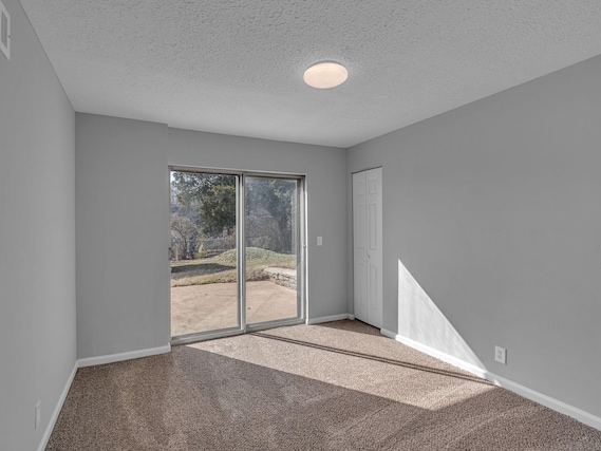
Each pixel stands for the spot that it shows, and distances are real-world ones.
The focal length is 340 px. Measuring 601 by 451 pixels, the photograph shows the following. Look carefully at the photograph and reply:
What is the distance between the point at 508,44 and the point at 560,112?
76 cm

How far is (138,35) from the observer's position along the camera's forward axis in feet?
6.43

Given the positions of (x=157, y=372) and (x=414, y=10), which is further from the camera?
(x=157, y=372)

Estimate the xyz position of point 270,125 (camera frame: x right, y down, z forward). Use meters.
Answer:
(-0.33, -1.10, 3.74)

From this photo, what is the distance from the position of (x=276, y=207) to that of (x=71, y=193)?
7.62 ft

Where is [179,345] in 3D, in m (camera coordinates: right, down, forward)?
(-1.37, 1.35, 3.81)

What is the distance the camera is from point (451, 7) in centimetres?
179

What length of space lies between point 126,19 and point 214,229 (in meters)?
2.56

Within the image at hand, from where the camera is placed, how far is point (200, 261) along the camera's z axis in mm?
4011

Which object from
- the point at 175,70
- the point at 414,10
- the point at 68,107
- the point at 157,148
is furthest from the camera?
the point at 157,148

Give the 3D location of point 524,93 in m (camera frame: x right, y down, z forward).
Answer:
(1.75, -1.03, 2.76)

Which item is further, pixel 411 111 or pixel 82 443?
pixel 411 111

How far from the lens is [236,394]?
2740 millimetres

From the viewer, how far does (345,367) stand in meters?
3.29

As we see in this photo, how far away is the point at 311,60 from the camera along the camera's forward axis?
231cm

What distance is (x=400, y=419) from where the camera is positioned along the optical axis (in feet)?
7.92

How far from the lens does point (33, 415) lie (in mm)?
1828

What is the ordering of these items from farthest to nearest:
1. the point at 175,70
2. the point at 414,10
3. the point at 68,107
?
the point at 68,107, the point at 175,70, the point at 414,10

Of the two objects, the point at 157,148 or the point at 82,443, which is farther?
the point at 157,148

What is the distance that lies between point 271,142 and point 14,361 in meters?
3.46

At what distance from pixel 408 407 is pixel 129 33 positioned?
3.10 m

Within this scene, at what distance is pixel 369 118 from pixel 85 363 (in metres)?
3.71

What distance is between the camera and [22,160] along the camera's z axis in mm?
1710
